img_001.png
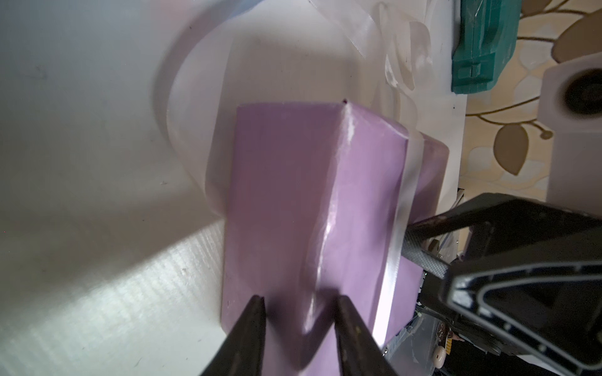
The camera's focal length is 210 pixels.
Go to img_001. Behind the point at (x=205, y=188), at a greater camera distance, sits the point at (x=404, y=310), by 50 mm.
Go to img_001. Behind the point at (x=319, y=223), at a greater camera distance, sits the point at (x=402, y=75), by 167 mm.
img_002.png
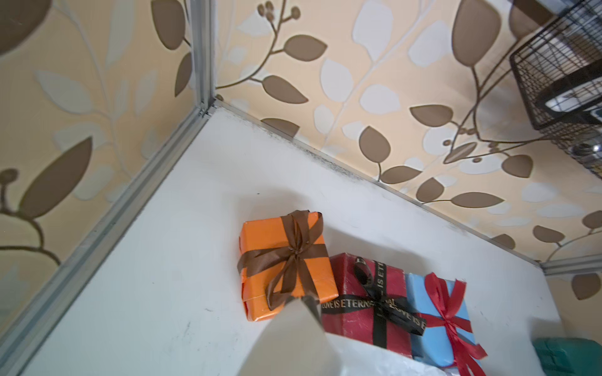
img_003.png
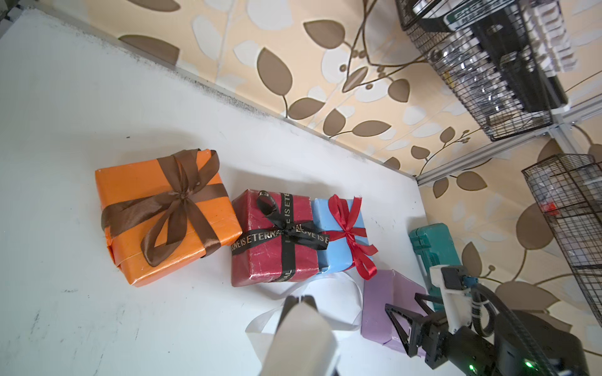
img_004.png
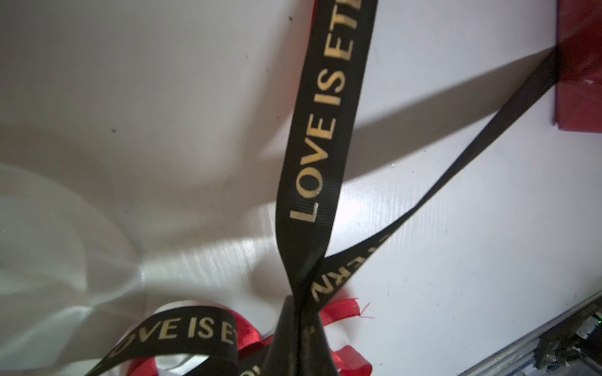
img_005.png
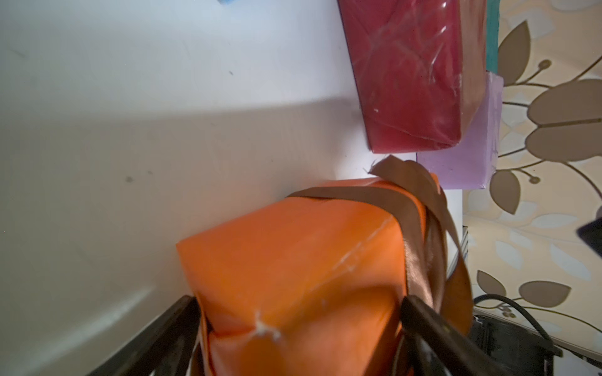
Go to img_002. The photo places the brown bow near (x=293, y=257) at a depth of 320 mm.
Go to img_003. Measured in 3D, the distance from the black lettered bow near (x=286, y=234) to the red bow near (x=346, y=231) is 144 mm.
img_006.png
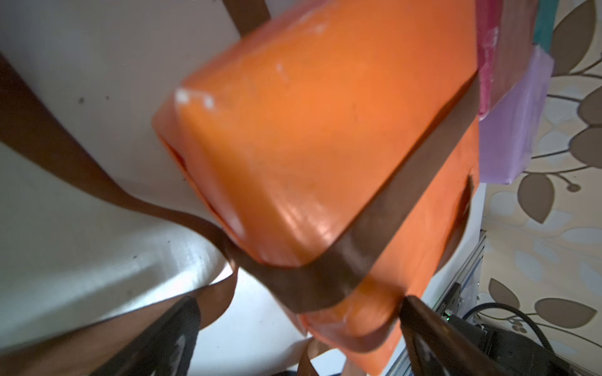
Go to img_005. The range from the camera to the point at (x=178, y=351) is 81 mm.
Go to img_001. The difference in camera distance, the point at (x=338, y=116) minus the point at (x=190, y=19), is -25 mm.
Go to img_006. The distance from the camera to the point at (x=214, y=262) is 120 mm.
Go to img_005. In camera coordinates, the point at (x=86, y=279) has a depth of 81 mm.
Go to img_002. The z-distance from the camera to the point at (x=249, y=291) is 295 mm.
